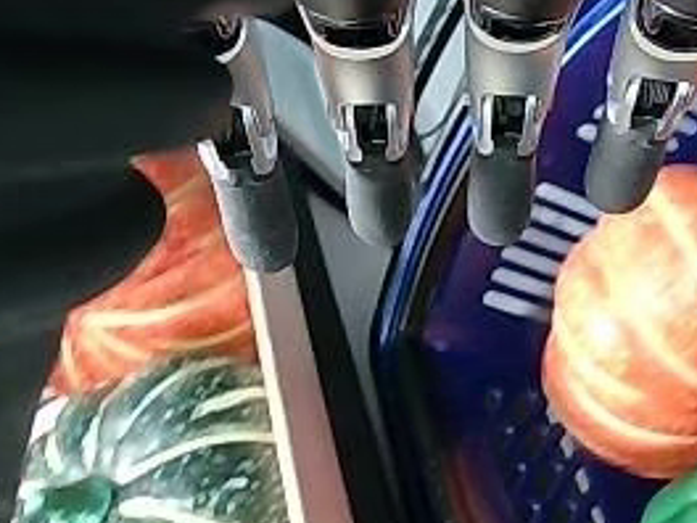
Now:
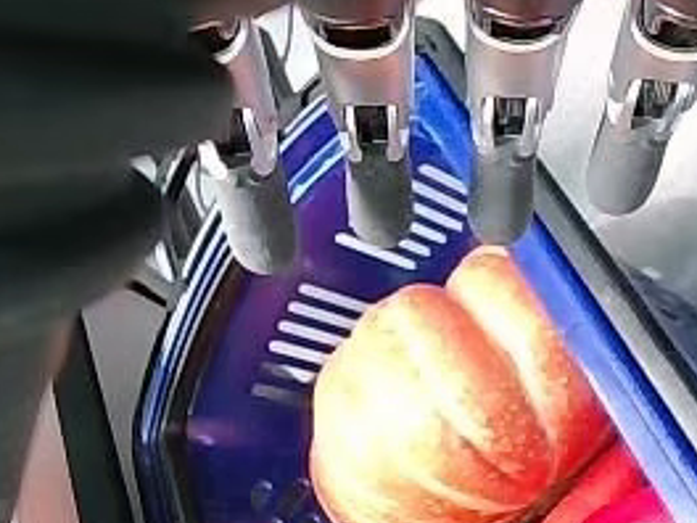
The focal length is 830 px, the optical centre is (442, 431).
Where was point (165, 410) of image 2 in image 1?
[404, 311]
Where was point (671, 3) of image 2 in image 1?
on the gripper
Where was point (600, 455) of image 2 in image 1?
out of view
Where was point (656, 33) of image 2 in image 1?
on the gripper
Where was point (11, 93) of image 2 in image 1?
on the gripper
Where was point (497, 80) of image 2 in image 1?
on the gripper
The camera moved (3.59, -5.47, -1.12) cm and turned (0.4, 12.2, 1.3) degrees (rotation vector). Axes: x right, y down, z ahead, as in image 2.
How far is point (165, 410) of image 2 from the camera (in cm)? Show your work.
In image 1: (404, 311)
Lens distortion: small
Without the rotation = (404, 311) rotated by (-0.4, -12.2, -1.3) degrees = (220, 316)
Parallax in y = 316 - 410 = -94 px
Pixels from centre = 316 - 431 = -115 px
Depth = (focal length × move down - pixels from centre × move ahead) / parallax = (830 × (-5.47) - (-115) × (-1.12)) / (-94) = (-4540.1 - 128.8) / (-94) = -4668.9 / (-94) = 49.7 cm
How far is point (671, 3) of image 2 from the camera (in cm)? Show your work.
In image 1: it moves with the camera, so can't triangulate
Estimated depth ≈ 10.9 cm
